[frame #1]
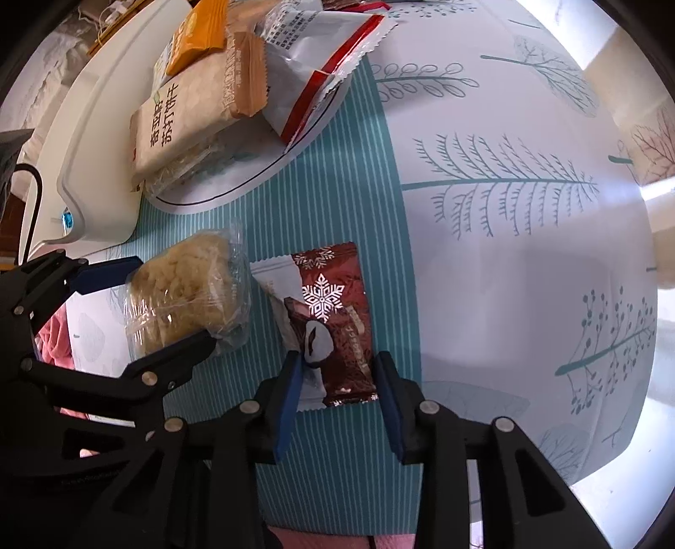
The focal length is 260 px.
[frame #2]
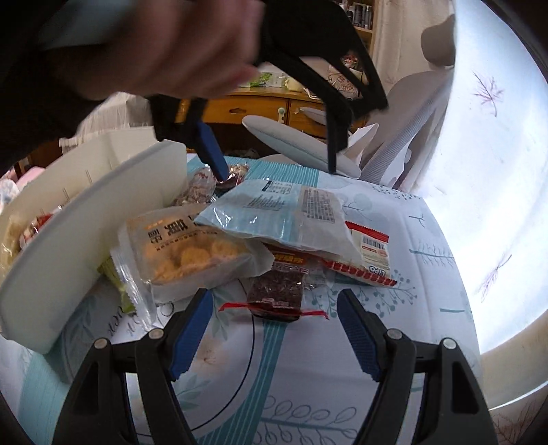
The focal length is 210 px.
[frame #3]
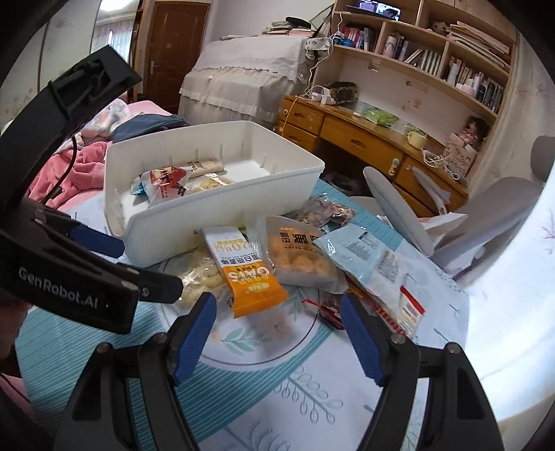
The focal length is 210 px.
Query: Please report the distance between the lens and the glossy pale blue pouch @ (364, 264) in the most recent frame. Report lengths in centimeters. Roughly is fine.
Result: 22 cm.
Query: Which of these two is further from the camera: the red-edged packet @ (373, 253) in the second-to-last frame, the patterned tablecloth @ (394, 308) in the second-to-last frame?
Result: The red-edged packet.
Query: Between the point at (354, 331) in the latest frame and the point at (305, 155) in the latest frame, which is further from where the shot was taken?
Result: The point at (305, 155) in the latest frame.
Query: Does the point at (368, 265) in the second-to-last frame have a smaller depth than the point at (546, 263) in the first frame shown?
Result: No.
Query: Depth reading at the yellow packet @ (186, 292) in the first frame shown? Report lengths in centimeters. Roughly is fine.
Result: 12 cm.
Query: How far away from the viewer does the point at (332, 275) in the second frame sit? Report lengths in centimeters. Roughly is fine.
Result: 18 cm.
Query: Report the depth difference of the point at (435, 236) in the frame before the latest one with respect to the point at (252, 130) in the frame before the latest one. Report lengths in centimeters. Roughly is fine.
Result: -9 cm.
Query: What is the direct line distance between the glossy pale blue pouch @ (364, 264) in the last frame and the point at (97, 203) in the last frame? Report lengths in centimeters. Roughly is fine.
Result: 44 cm.
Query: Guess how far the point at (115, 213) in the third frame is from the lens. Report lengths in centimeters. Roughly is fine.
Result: 21 cm.
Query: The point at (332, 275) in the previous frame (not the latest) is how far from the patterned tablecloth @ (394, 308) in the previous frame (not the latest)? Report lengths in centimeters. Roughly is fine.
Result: 7 cm.
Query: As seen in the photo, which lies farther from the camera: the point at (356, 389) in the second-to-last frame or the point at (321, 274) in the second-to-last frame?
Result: The point at (321, 274) in the second-to-last frame.
